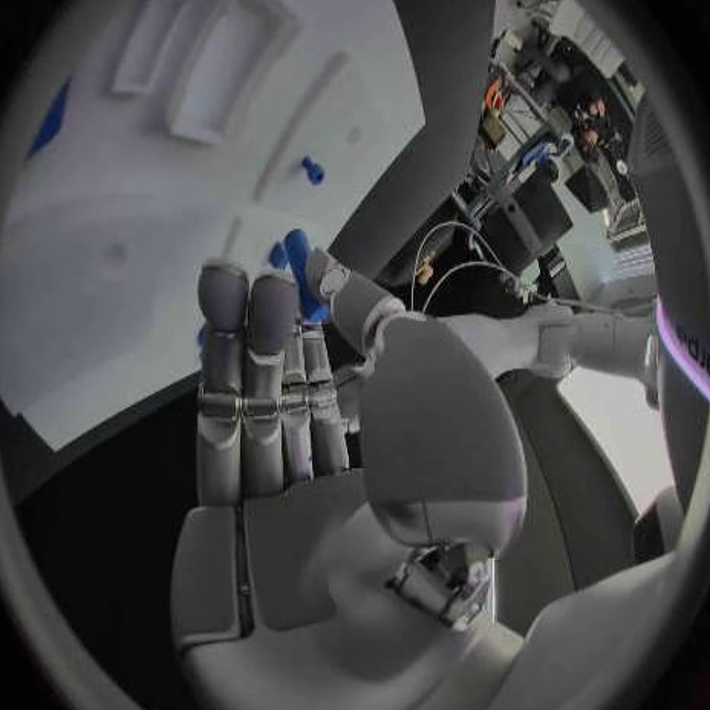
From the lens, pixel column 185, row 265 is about 12.5 cm away.
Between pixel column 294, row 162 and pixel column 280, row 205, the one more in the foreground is pixel column 294, row 162.
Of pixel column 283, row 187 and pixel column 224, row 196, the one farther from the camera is pixel column 283, row 187.
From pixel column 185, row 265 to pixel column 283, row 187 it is 9.7 cm.
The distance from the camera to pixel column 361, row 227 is 32.3 cm.
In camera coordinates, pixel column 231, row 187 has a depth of 11.1 cm.
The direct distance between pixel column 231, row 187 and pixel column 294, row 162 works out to 5.2 cm.
